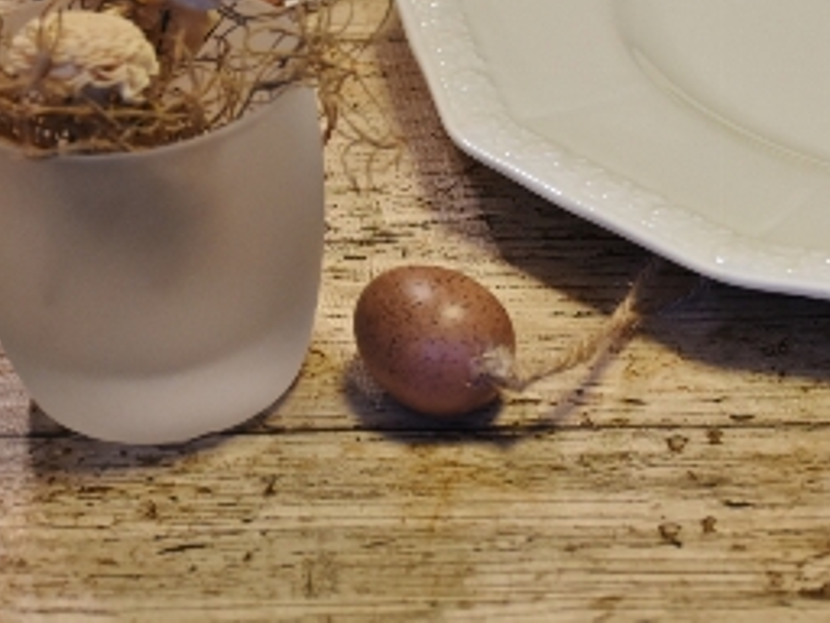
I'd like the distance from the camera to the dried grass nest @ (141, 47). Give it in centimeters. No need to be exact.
49cm
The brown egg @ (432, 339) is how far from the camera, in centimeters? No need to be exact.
54cm
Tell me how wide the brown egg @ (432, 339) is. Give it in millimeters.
27mm
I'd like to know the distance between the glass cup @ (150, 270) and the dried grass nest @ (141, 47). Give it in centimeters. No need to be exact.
4cm
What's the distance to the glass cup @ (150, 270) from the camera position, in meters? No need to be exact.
0.51m
